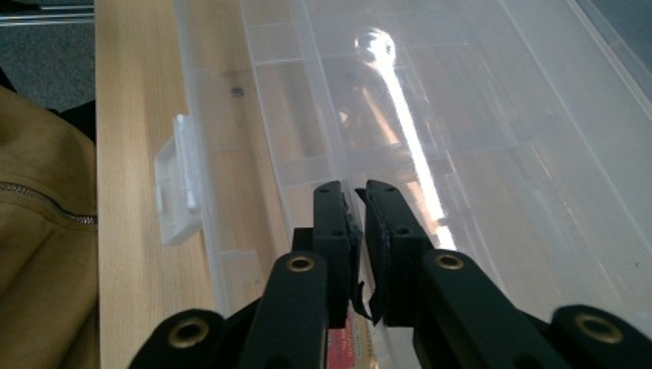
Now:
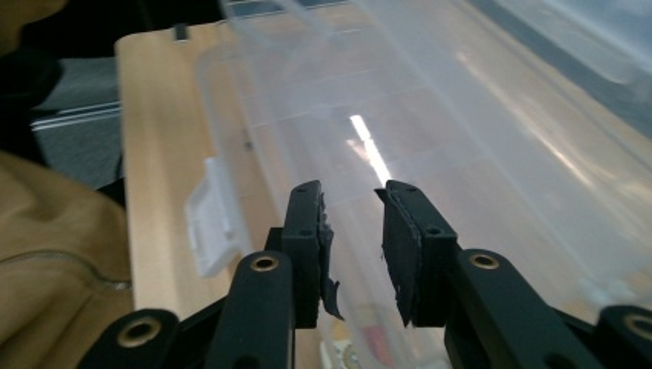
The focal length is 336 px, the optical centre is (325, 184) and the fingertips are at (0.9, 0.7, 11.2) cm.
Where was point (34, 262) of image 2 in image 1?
out of view
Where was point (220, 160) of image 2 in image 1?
[191, 120]
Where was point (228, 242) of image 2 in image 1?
[193, 217]
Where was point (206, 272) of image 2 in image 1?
[170, 241]
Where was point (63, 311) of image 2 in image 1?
[22, 246]
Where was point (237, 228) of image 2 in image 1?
[203, 202]
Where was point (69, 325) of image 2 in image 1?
[30, 259]
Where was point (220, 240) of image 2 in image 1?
[185, 213]
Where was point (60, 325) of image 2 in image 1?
[16, 260]
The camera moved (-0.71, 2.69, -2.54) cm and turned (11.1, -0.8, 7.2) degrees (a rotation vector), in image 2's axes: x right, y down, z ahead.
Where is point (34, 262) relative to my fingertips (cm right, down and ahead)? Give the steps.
Match in image 1: out of view, so can't triangulate
Depth by eye ≈ 22.7 cm
Right of the camera ≈ -19.9 cm
Down from the camera ≈ 5.3 cm
Offset = (right, down, depth) - fingertips = (-19.9, 5.3, 22.7) - (0.9, 0.7, 11.2) = (-20.8, 4.6, 11.5) cm
If I closed now, would that point be between the fingertips? no
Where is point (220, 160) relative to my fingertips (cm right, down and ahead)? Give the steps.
Match in image 1: (191, 120)
Lens distortion: small
Corrected for the turn = (191, 120) rotated by (-11.1, 0.8, -7.2) degrees = (195, 202)
Disparity in y = 202 - 160 = 42 px
Pixels from centre = 202 - 184 = 18 px
Depth = (focal length × move down - pixels from centre × move ahead) / disparity = (336 × 2.69 - 18 × (-2.54)) / 42 = (903.84 - (-45.72)) / 42 = 949.56 / 42 = 22.6 cm
Right of the camera = (x - centre x) × depth / focal length = (220 - 325) × 22.6 / 336 = -7.1 cm
Down from the camera = (y - centre y) × depth / focal length = (160 - 184) × 22.6 / 336 = -1.6 cm
Offset = (right, down, depth) - fingertips = (-7.1, -1.6, 22.6) - (0.9, 0.7, 11.2) = (-8.0, -2.3, 11.4) cm
If I closed now, would that point be between the fingertips? no
